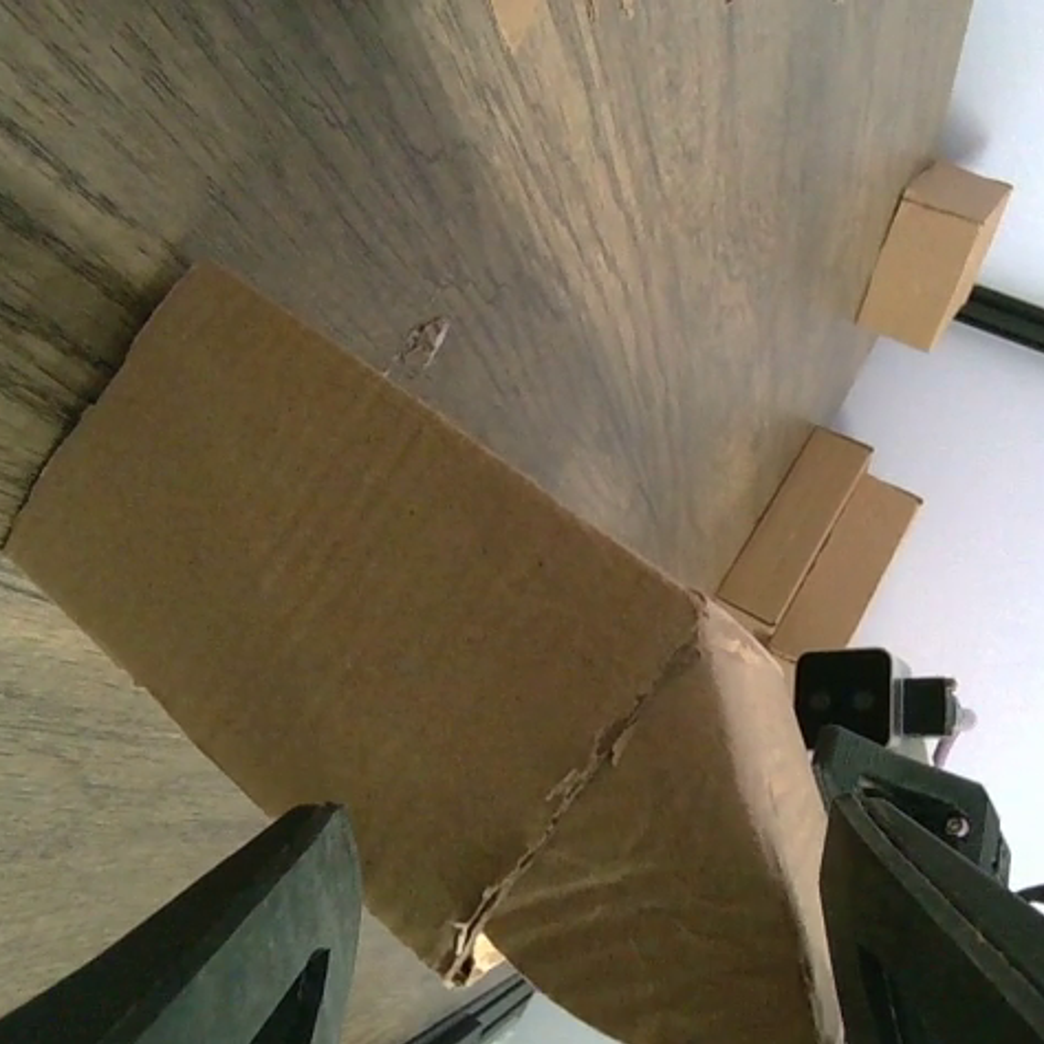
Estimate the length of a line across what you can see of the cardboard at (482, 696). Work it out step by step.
Real size ≈ 4.6 cm
Edge pixels: (364, 869), (596, 532)
Apparent size = √((596 - 364)² + (869 - 532)²) = 409 px
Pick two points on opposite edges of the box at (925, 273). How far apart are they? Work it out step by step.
Real size ≈ 13.4 cm
Edge pixels: (898, 341), (966, 171)
Apparent size = √((966 - 898)² + (341 - 171)²) = 183 px
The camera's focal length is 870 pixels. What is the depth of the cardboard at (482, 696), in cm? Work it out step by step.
Distance from the camera = focal length · real size / apparent size = 870 · 4.6 / 409 = 9.8 cm
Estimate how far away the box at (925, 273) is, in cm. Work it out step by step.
Distance from the camera = focal length · real size / apparent size = 870 · 13.4 / 183 = 63.7 cm
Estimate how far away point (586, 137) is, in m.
0.213
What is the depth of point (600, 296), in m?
0.260
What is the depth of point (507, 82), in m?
0.177
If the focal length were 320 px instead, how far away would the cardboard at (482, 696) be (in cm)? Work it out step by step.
Distance from the camera = focal length · real size / apparent size = 320 · 4.6 / 409 = 3.6 cm
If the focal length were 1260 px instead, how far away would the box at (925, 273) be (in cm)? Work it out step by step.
Distance from the camera = focal length · real size / apparent size = 1260 · 13.4 / 183 = 92.3 cm
